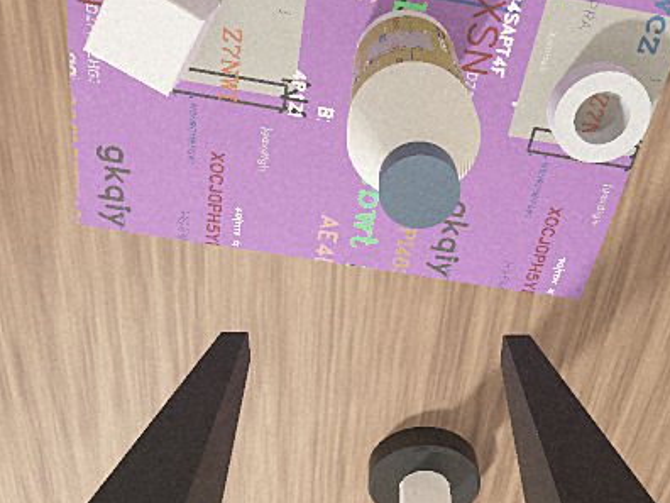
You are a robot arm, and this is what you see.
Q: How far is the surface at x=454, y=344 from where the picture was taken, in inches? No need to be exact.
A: ~20 inches
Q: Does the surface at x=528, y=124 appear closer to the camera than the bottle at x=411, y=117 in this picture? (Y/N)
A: N
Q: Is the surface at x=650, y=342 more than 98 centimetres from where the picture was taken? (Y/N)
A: N
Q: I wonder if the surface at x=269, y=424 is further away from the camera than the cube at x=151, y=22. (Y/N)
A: Y
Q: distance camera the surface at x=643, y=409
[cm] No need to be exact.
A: ~53 centimetres
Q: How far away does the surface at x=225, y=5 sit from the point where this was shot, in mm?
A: ~389 millimetres
